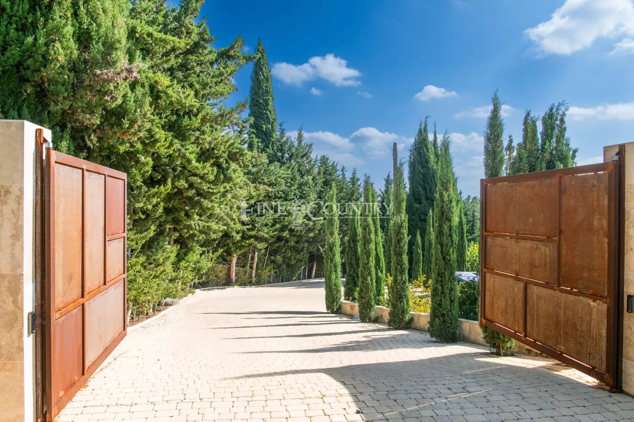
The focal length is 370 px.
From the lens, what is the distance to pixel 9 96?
5824 millimetres

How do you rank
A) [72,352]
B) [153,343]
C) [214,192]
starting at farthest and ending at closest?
[214,192] → [153,343] → [72,352]

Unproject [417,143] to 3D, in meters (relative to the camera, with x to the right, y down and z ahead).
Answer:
(6.93, -4.66, 25.77)

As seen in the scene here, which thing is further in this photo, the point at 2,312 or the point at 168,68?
the point at 168,68

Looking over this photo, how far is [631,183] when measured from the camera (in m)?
3.67

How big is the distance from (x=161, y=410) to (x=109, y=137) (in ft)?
18.1

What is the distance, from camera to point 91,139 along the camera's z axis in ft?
23.3

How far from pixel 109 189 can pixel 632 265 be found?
233 inches

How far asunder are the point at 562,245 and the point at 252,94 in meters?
26.7

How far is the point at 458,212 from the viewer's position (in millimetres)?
10883

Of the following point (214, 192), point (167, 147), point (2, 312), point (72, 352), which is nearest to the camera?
point (2, 312)

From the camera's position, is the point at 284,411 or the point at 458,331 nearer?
the point at 284,411

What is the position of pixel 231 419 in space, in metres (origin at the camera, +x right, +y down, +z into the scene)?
(-0.80, 1.94, 3.48)

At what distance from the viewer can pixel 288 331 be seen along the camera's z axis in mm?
10492

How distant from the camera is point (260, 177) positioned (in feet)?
78.3

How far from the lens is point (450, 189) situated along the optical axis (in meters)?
8.73

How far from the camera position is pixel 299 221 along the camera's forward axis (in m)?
26.5

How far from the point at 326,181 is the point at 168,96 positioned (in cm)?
2239

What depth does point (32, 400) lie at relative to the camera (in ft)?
10.1

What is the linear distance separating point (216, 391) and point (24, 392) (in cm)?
186

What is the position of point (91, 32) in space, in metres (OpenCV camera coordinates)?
(-3.84, -3.04, 6.38)

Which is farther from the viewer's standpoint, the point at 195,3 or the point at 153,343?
the point at 195,3

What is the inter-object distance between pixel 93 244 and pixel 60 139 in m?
3.19
